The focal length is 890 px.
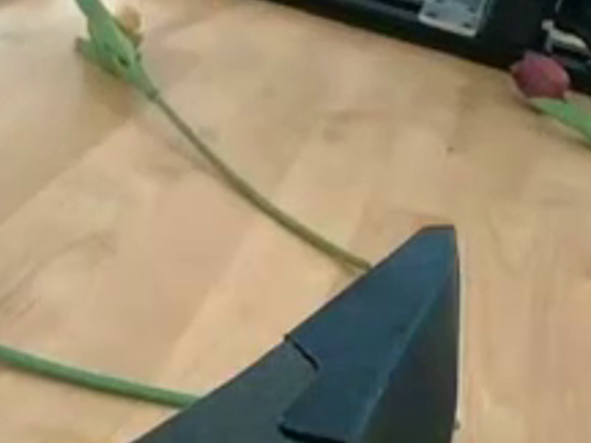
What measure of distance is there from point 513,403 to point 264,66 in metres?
0.338

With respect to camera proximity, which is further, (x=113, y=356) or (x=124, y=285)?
(x=124, y=285)

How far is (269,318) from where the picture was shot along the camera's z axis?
1.277 ft

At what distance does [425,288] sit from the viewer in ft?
0.284

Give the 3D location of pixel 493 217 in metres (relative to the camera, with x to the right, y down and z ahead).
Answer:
(0.113, -0.002, 0.500)

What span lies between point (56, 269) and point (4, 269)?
0.063 feet

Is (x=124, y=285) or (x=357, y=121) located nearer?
(x=124, y=285)

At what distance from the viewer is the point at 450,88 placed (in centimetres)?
66.2

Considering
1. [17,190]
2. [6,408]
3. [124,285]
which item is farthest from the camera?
[17,190]

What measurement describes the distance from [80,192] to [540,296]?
227mm

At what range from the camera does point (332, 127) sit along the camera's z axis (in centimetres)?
56.3

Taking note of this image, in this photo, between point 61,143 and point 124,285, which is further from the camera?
point 61,143

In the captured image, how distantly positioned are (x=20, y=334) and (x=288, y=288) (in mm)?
110

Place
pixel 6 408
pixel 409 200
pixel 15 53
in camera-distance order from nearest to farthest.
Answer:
1. pixel 6 408
2. pixel 409 200
3. pixel 15 53

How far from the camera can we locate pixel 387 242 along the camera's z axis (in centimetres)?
45.7

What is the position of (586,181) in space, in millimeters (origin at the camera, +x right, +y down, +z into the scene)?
(192, -25, 564)

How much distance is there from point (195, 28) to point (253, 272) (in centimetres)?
30.3

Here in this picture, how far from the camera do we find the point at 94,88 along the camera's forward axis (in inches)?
21.63

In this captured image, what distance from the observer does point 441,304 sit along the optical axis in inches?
3.47

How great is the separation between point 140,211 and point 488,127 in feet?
0.892

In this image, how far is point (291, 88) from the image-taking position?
604 millimetres

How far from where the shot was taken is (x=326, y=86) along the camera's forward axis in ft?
2.038

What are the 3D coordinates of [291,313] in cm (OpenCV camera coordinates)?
(0.0, 3.9, 39.5)
